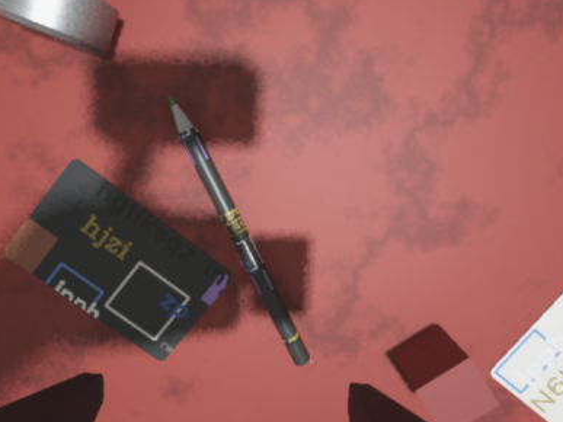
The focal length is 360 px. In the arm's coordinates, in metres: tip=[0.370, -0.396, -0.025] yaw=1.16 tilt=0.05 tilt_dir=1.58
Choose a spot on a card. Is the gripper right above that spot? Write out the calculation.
Card: at (117, 261)
Where the gripper would land: (240, 275)
Gap right in the image ~ -0.055 m
Gap up in the image ~ 0.006 m
Image right, in the arm's axes = (cos(yaw), sin(yaw)) = (cos(1.16), sin(1.16)) = (0.399, 0.917)
Image up, in the arm's axes = (-sin(yaw), cos(yaw)) = (-0.917, 0.399)
Move = gap right * image right + gap up * image up = -0.055 * (0.399, 0.917) + 0.006 * (-0.917, 0.399) = (-0.027, -0.048) m
New position = tip + move = (0.370, -0.396) + (-0.027, -0.048) = (0.343, -0.444) m
Length of the move = sqrt((-0.027)**2 + (-0.048)**2) = 0.055 m
Lined up (within 0.02 m)? 0.055 >= 0.02, so no
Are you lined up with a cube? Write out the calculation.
Cube: at (445, 380)
Where the gripper would land: (240, 275)
Gap right in the image ~ 0.085 m
Gap up in the image ~ -0.032 m
Image right, in the arm's axes = (cos(yaw), sin(yaw)) = (cos(1.16), sin(1.16)) = (0.399, 0.917)
Image up, in the arm's axes = (-sin(yaw), cos(yaw)) = (-0.917, 0.399)
Move = gap right * image right + gap up * image up = 0.085 * (0.399, 0.917) + (-0.032) * (-0.917, 0.399) = (0.063, 0.065) m
New position = tip + move = (0.370, -0.396) + (0.063, 0.065) = (0.433, -0.331) m
Length of the move = sqrt(0.063**2 + 0.065**2) = 0.091 m
Lined up (within 0.02 m)? 0.091 >= 0.02, so no
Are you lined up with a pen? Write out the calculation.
Pen: at (240, 236)
Where the gripper would land: (240, 275)
Gap right in the image ~ 0.000 m
Gap up in the image ~ 0.021 m
Image right, in the arm's axes = (cos(yaw), sin(yaw)) = (cos(1.16), sin(1.16)) = (0.399, 0.917)
Image up, in the arm's axes = (-sin(yaw), cos(yaw)) = (-0.917, 0.399)
Move = gap right * image right + gap up * image up = 0.000 * (0.399, 0.917) + 0.021 * (-0.917, 0.399) = (-0.019, 0.008) m
New position = tip + move = (0.370, -0.396) + (-0.019, 0.008) = (0.351, -0.388) m
Length of the move = sqrt((-0.019)**2 + 0.008**2) = 0.021 m
Lined up (within 0.02 m)? 0.021 >= 0.02, so no
